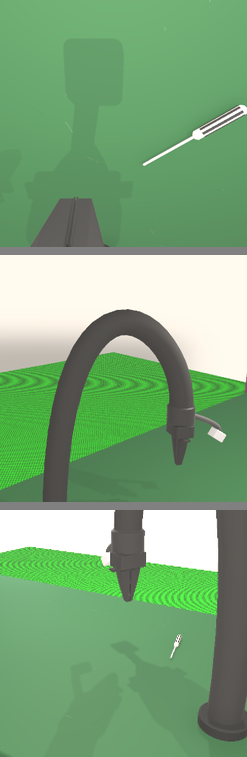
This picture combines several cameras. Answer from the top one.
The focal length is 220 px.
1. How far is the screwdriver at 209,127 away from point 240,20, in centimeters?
10.4 centimeters
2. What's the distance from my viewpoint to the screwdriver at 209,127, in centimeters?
23.6 centimeters
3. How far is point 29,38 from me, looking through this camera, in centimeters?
18.0 centimeters
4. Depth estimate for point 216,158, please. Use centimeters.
27.8 centimeters
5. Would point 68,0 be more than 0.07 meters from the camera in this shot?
yes
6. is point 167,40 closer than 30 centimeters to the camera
yes
